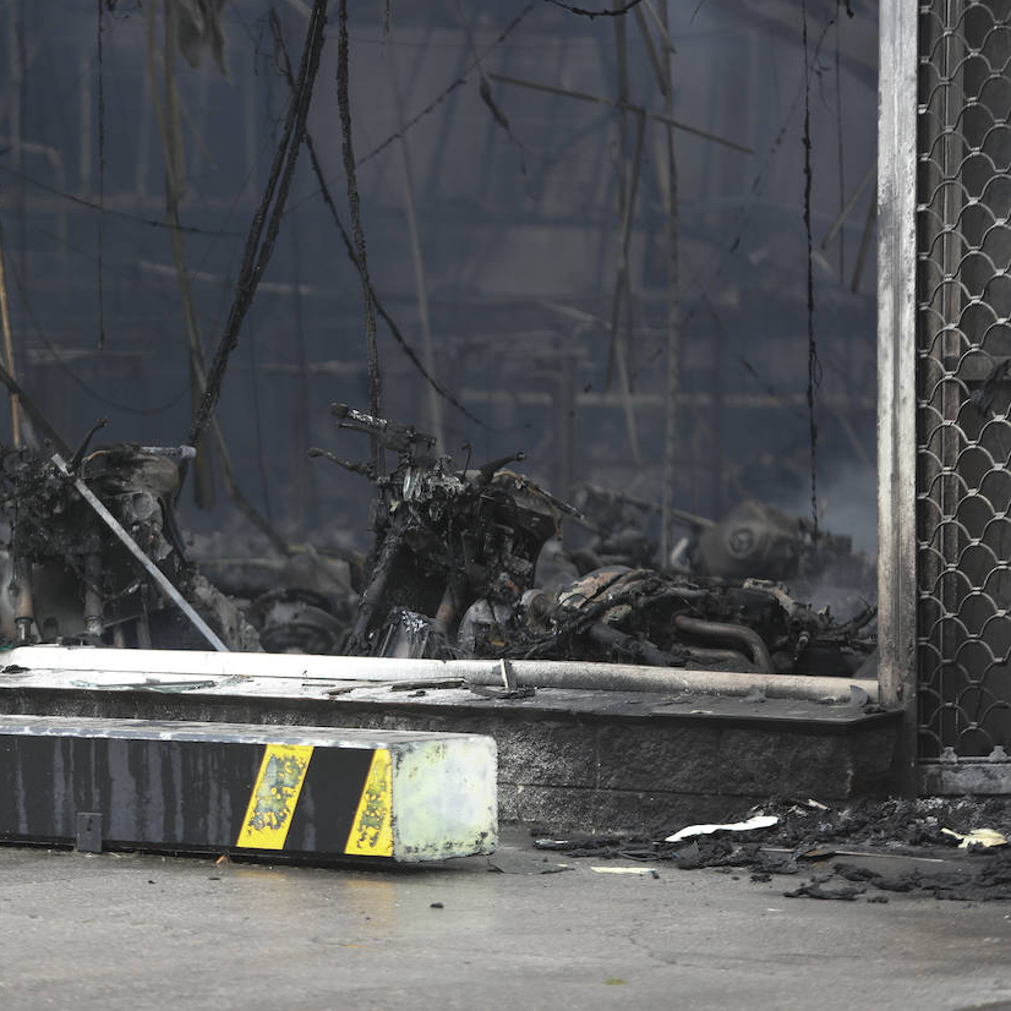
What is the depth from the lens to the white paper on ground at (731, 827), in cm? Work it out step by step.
Edge pixels: (666, 837), (779, 820)
Real span across the view ≈ 33.2 cm
Span in pixels = √((779 − 666)² + (837 − 820)²) = 114 px
Focal length ≈ 4080 px
Distance = focal length × real span ÷ span in pixels = 4080 × 33.2 ÷ 114 = 1188.2 cm
